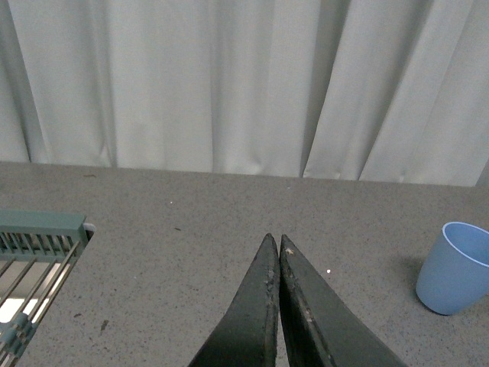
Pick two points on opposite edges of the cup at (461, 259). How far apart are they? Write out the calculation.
Actual size: about 12.2 cm
Edge pixels: (443, 314), (473, 225)
Apparent size = sqrt((473 - 443)^2 + (314 - 225)^2) = 94 px
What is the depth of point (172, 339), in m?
0.350
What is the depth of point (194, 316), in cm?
37.5
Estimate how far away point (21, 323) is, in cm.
36.1
